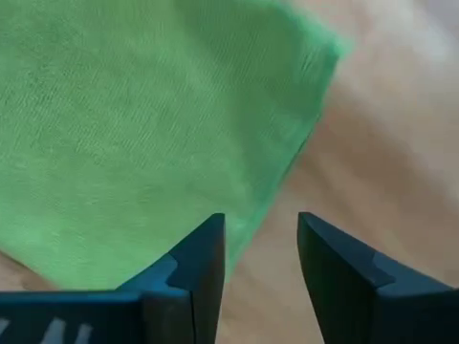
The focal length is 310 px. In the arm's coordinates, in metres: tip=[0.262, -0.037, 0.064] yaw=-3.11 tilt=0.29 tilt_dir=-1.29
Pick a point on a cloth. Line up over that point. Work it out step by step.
Cloth: at (115, 124)
Going straight down, the gripper lands at: (261, 194)
Gap right in the image ≈ -0.087 m
Gap up in the image ≈ 0.041 m
Image right, in the arm's axes = (cos(yaw), sin(yaw)) = (cos(-3.11), sin(-3.11)) = (-1.000, -0.032)
Image up, in the arm's axes = (-sin(yaw), cos(yaw)) = (0.032, -1.000)
Move = gap right × image right + gap up × image up = -0.087 × (-1.000, -0.032) + 0.041 × (0.032, -1.000) = (0.088, -0.038) m
Target = tip + move = (0.262, -0.037) + (0.088, -0.038) = (0.350, -0.075) m
Distance to move = √(0.088² + (-0.038)²) = 0.096 m
Lined up already (within 0.02 m)? 0.096 ≥ 0.02, so no
